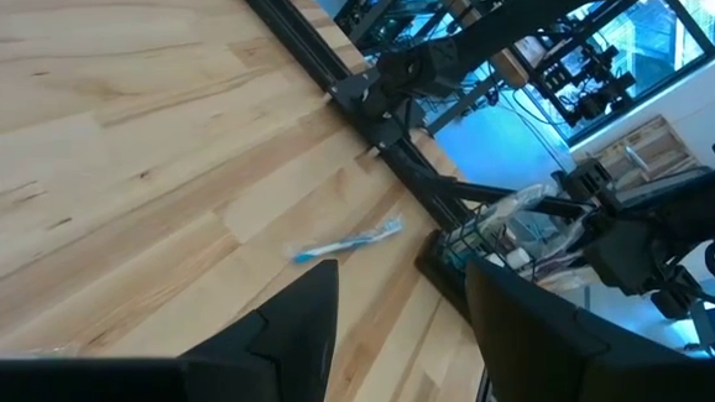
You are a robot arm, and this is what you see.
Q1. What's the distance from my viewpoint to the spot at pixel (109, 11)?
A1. approximately 0.432 m

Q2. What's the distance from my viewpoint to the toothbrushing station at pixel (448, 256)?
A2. approximately 0.553 m

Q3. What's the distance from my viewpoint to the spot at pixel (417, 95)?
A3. approximately 0.552 m

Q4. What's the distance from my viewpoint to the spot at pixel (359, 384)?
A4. approximately 0.387 m

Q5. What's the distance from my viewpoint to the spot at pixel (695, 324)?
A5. approximately 3.550 m

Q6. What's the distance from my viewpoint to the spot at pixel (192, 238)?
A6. approximately 0.358 m

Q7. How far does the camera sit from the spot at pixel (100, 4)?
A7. approximately 0.428 m

